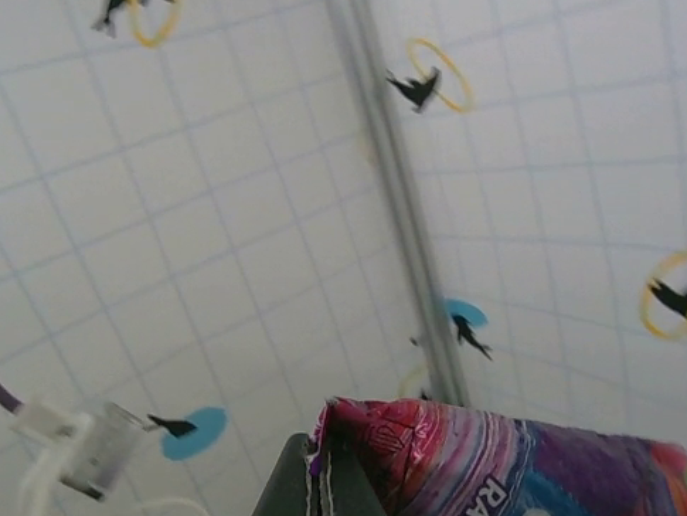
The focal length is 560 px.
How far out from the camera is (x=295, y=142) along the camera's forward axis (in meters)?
0.678

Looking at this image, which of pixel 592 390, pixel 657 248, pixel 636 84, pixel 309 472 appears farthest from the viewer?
pixel 592 390

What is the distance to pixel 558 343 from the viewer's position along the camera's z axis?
2.240ft

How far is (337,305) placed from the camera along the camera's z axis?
2.439 ft

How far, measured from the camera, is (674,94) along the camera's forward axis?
0.473 meters

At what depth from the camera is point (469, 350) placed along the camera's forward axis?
0.816 m

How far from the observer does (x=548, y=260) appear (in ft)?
2.103

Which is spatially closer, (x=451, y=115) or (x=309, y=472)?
(x=309, y=472)

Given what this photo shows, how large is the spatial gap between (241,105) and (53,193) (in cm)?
22.8

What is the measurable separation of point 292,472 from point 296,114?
2.085 ft

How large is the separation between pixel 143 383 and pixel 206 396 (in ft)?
0.256

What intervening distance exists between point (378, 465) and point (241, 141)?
58.4 centimetres

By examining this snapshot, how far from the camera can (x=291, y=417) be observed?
0.718 m

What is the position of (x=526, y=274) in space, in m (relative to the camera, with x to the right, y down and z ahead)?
(0.217, 0.019, 0.676)

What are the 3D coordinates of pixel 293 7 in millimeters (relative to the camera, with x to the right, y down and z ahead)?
(-60, -298, 657)

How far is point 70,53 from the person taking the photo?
1.705ft

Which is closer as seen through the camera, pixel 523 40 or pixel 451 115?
pixel 523 40

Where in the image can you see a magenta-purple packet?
(527, 515)
